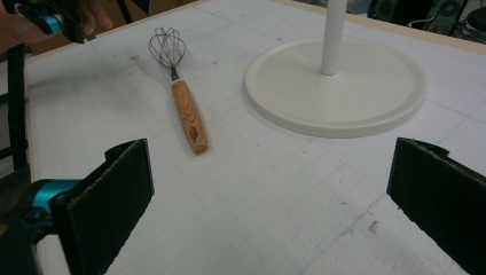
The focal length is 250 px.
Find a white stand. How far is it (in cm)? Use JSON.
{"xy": [350, 94], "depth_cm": 26.7}
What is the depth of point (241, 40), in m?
0.429
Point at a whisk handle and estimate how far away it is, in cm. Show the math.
Location: (189, 117)
Edge pixels: (180, 119), (198, 113)
Size in the image = sqrt((198 - 180)^2 + (119 - 113)^2) = 19 px
Real size ≈ 2.1 cm
Depth = focal length * real size / size in the image = 250 * 2.1 / 19 = 27.6 cm
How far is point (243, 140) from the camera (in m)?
0.253
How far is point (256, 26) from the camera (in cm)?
46.5
